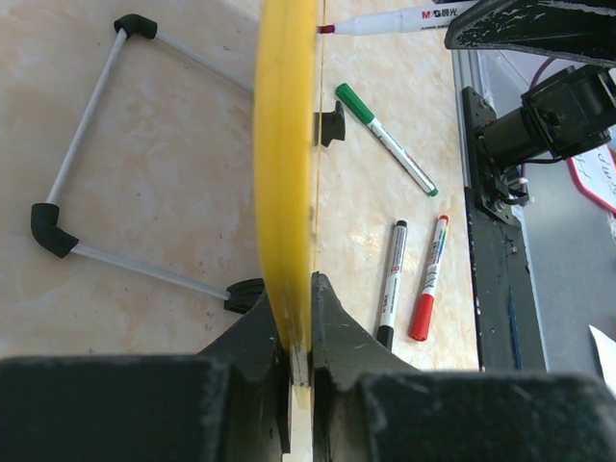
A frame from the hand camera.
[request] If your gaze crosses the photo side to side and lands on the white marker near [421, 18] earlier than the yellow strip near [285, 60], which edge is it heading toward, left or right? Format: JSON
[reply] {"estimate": "left"}
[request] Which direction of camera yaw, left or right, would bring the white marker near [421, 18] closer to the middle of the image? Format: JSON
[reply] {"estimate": "right"}
